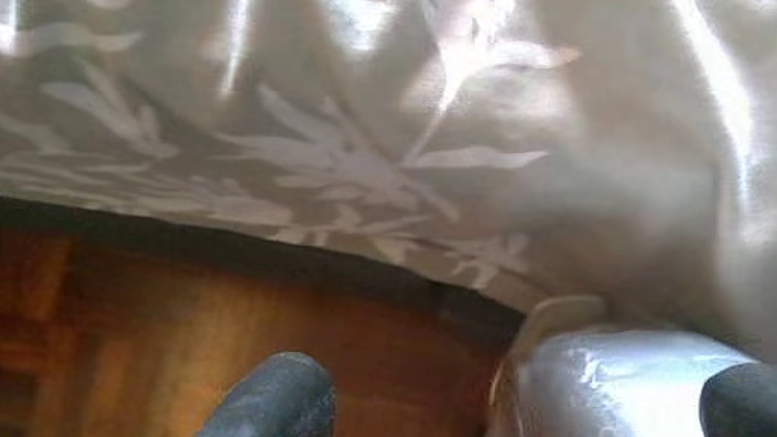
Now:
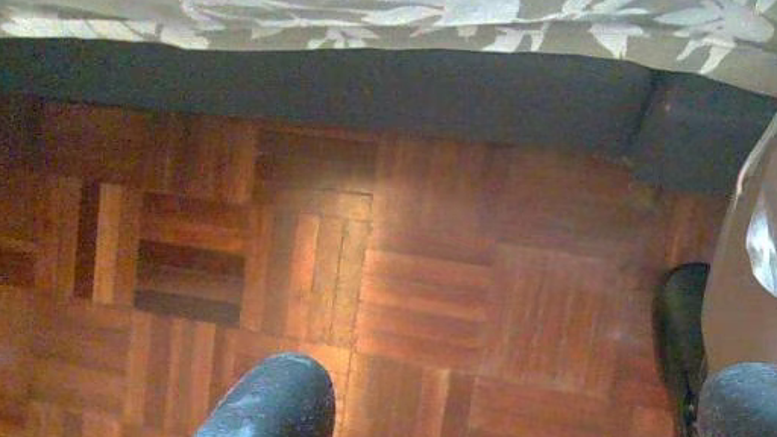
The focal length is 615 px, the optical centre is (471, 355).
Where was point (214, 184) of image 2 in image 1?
[10, 297]
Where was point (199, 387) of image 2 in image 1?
out of view
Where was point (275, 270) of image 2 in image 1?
[71, 395]
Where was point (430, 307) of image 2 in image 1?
out of view
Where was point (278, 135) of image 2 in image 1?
[91, 254]
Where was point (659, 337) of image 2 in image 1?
out of view
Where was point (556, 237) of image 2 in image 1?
[376, 383]
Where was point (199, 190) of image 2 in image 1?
out of view
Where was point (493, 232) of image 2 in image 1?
hidden
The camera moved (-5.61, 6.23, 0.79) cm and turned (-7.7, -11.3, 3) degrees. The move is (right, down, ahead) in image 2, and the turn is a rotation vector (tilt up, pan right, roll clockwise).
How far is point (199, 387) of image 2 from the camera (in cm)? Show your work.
Same point in image 1: out of view, so can't triangulate
Depth ≈ 67.4 cm
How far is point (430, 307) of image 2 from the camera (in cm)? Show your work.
Same point in image 1: out of view, so can't triangulate
Depth ≈ 62.4 cm
